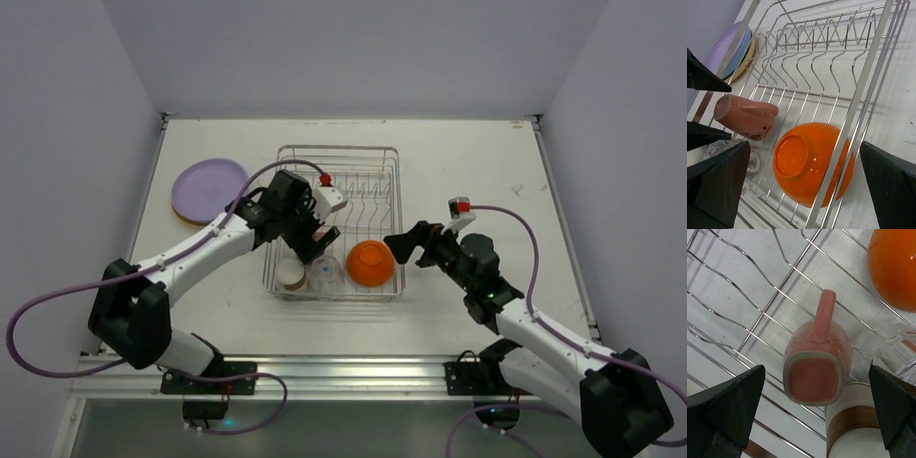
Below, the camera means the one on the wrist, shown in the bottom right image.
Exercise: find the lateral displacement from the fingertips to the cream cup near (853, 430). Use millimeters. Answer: right: 31
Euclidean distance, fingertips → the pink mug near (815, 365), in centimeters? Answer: 2.0
